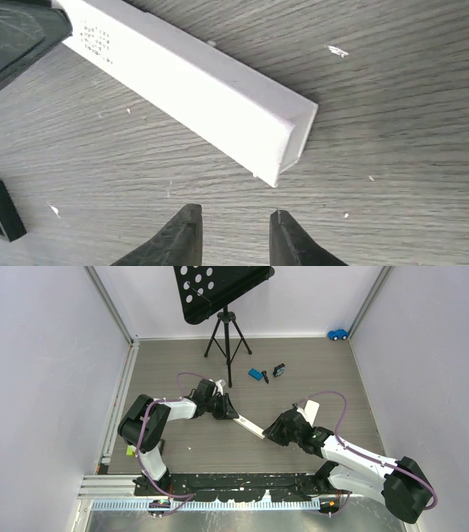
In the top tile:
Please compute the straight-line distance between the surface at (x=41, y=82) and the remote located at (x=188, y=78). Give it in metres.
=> 0.188m.
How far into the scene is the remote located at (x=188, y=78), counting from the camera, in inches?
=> 7.1in.
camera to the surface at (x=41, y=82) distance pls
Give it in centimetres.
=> 32.3cm.
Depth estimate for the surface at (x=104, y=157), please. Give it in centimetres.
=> 30.3cm.
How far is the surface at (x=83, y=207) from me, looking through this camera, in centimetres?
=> 35.9cm.
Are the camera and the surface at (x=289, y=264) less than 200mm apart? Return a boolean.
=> True
